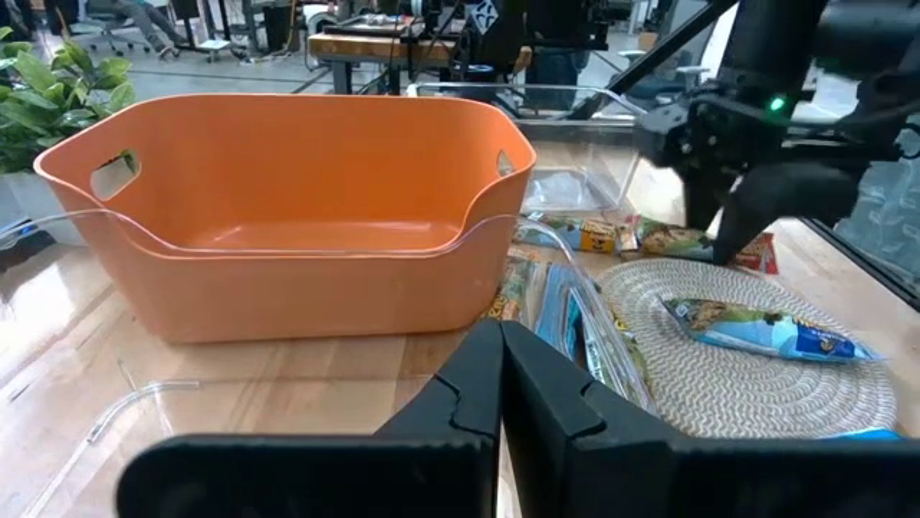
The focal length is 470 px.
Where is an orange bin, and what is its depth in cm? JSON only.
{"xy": [302, 222], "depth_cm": 44.1}
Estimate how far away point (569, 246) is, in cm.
42.2
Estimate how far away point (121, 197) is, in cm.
33.4
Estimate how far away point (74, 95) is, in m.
0.37
